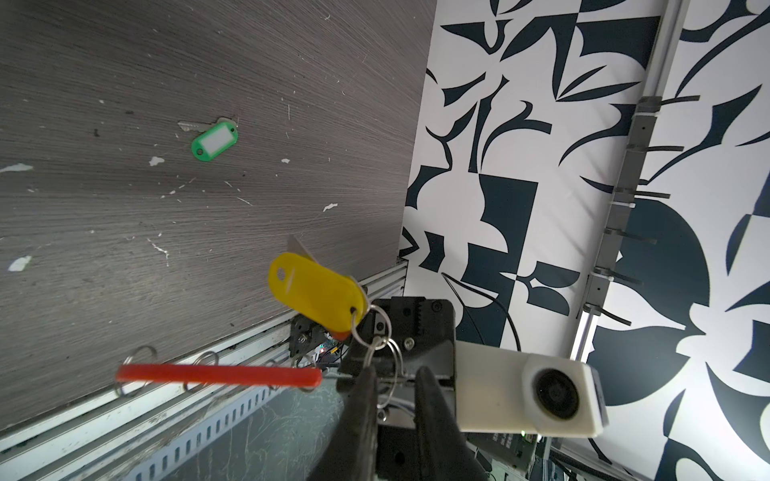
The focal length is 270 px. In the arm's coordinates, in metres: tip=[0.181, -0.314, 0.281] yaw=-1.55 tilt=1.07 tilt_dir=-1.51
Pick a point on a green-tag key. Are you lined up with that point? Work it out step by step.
Green-tag key: at (189, 126)
Where the gripper would land if it went straight down: (90, 226)
Error right in the image ≈ 0.087 m
Error up in the image ≈ 0.062 m
Image right, in the arm's axes = (cos(yaw), sin(yaw)) = (cos(-1.55), sin(-1.55)) = (0.021, -1.000)
Image up, in the arm's axes = (-sin(yaw), cos(yaw)) = (1.000, 0.021)
Move = error right · image right + error up · image up = 0.087 · (0.021, -1.000) + 0.062 · (1.000, 0.021) = (0.064, -0.086) m
Target = tip + move = (0.181, -0.314) + (0.064, -0.086) = (0.245, -0.400) m
Length of the move = √(0.064² + (-0.086)²) = 0.107 m
Lined up (within 0.02 m)? 0.107 ≥ 0.02, so no
